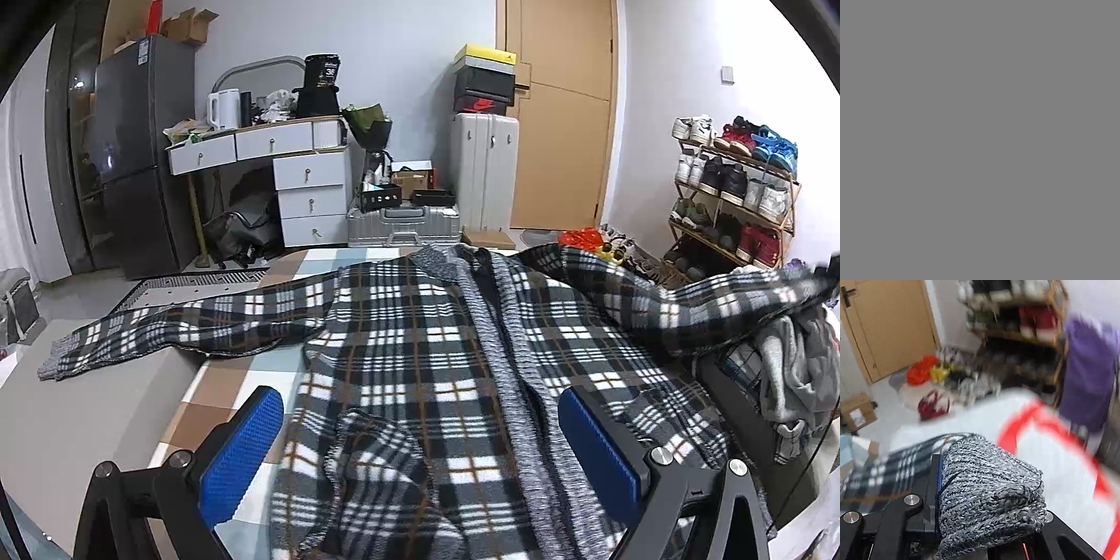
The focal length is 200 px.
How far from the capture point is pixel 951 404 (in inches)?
46.42

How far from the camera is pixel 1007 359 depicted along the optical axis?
1035mm

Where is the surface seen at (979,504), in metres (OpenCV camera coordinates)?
(0.001, 0.030, 0.065)

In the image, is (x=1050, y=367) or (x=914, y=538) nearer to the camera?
(x=914, y=538)

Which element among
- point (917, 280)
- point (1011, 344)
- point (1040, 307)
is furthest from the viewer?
point (917, 280)

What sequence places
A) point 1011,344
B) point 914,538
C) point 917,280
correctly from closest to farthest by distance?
point 914,538 → point 1011,344 → point 917,280

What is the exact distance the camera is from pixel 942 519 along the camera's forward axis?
0.224 ft

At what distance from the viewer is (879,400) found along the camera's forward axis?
57.54 inches

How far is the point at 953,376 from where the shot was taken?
1.374m

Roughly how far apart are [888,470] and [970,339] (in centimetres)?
161.7

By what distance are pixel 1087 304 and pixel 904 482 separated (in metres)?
1.013

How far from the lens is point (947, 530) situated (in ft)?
0.215

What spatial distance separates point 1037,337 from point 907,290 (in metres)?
1.433

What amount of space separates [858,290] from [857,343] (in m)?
0.499

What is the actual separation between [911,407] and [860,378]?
0.452 m

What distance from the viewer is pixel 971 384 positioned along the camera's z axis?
4.116ft

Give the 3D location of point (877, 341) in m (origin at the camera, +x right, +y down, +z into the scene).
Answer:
(-0.941, -0.737, 1.554)

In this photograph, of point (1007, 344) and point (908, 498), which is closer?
point (908, 498)

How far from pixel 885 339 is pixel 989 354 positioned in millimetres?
1118

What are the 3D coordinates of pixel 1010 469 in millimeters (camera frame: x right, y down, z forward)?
(14, 21, 84)

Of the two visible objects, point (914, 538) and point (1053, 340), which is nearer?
point (914, 538)

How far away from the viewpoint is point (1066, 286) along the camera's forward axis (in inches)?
29.06

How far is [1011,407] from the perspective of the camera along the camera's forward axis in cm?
25.2
